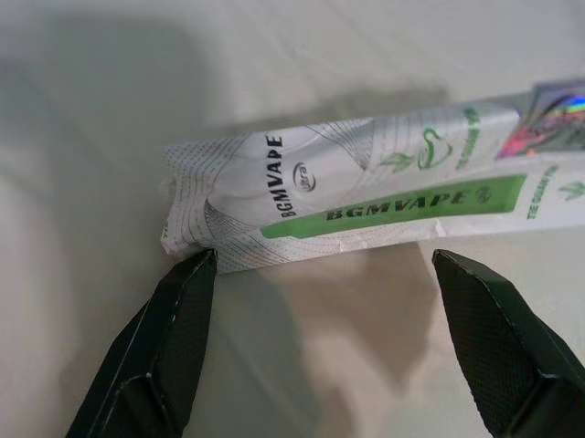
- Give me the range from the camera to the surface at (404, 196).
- 10.2 cm
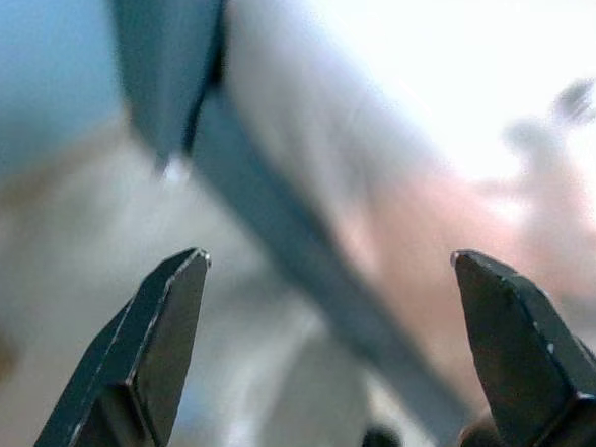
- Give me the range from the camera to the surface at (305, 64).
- 36.8 cm
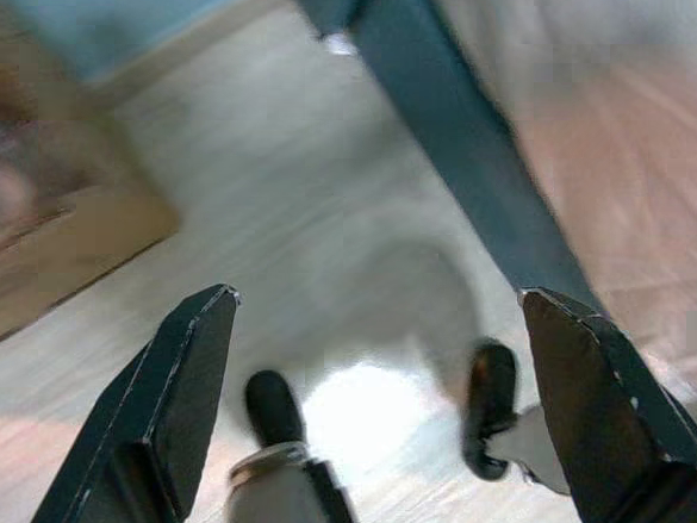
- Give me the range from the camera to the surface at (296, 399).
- 66.0 cm
